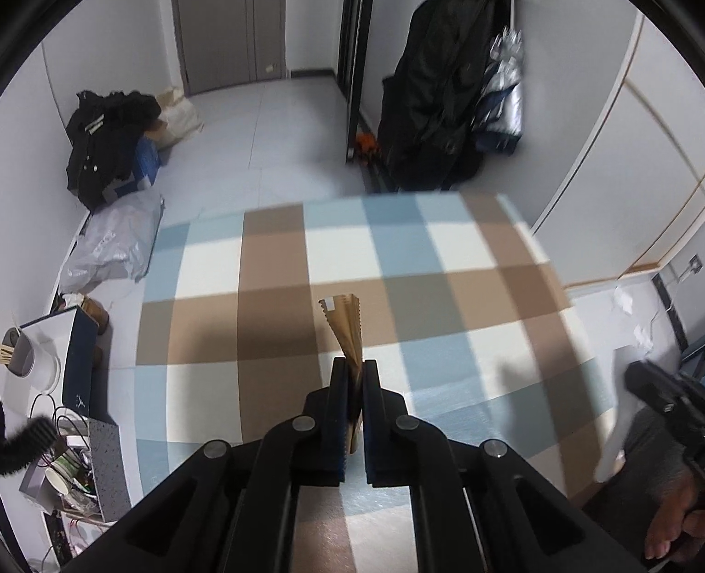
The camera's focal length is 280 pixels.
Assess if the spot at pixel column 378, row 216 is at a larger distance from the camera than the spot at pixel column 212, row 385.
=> yes
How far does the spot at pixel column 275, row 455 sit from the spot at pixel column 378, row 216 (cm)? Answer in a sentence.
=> The distance is about 25.8 cm.
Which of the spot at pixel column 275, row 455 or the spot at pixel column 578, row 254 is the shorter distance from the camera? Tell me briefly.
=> Going with the spot at pixel column 275, row 455.
